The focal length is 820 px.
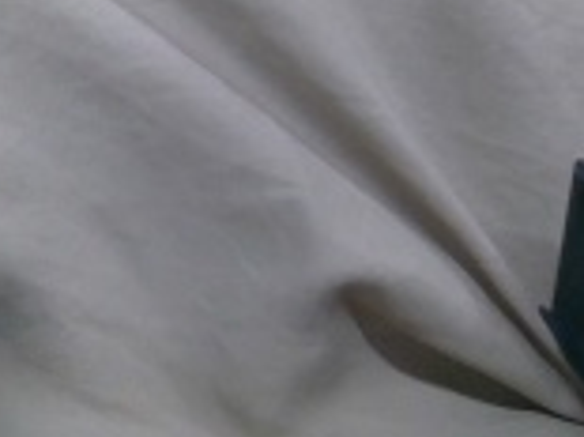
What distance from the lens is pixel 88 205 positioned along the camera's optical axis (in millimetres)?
136

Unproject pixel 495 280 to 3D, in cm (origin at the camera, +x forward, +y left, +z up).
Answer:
(13.2, -3.1, -0.9)

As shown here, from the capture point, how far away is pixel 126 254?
13.3 centimetres

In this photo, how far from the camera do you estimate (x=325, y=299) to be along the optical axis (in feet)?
0.430

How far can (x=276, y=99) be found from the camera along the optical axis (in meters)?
0.146

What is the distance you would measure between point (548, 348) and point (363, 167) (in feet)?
0.133

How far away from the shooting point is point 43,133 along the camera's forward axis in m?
0.139

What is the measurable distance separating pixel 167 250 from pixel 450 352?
0.047 meters

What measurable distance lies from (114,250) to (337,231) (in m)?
0.036

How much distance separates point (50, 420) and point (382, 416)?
0.164 feet

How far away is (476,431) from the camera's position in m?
0.127

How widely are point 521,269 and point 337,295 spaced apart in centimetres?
3.2

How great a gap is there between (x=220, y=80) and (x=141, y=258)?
0.036m

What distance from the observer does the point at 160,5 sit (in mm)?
153

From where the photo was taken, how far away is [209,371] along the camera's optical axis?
0.419ft

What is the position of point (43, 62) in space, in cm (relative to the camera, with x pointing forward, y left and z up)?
(14.1, 4.5, 2.8)

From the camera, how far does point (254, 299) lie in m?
0.131

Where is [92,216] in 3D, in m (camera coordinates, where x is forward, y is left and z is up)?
(0.135, 0.034, 0.000)
